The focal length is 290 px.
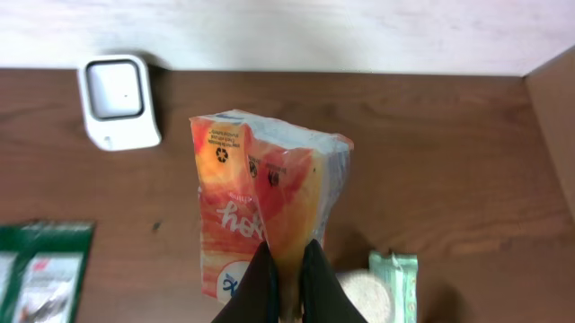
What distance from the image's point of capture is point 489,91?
1.992 feet

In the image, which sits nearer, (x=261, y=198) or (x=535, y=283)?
(x=261, y=198)

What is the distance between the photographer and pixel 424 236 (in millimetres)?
495

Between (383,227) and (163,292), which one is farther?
(383,227)

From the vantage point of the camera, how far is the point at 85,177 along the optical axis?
1.459 feet

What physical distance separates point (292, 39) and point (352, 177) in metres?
0.249

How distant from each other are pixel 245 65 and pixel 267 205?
0.475 m

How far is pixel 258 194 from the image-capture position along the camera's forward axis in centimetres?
8.5

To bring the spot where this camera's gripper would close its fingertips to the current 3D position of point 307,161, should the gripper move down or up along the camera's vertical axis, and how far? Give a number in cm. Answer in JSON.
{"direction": "up", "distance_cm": 3.5}

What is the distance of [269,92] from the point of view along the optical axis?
53.1 cm

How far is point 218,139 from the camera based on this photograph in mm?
103

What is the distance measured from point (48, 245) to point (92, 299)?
9.9 centimetres

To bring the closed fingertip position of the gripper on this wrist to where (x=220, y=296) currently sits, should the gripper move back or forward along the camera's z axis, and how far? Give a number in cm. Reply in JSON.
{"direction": "forward", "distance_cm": 2.2}

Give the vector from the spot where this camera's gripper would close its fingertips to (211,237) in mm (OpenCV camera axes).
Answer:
(-29, -4, 20)

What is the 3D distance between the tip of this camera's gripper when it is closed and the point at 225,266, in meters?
0.030

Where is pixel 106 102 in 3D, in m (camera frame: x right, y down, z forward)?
(-0.254, -0.082, 0.411)

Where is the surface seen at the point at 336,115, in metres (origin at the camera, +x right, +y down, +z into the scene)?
(0.095, -0.083, 0.538)

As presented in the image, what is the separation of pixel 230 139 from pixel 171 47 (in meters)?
0.422

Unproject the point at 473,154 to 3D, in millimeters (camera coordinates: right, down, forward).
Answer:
(364, -10, 557)

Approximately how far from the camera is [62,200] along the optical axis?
1.412ft

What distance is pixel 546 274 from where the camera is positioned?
0.507 m

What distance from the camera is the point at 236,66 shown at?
20.44 inches

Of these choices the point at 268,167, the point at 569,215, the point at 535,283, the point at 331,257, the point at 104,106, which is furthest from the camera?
the point at 569,215

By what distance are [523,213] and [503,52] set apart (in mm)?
303

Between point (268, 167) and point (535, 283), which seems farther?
point (535, 283)

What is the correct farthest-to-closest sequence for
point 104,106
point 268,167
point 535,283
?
point 535,283 > point 104,106 > point 268,167

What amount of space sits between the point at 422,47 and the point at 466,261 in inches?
14.84
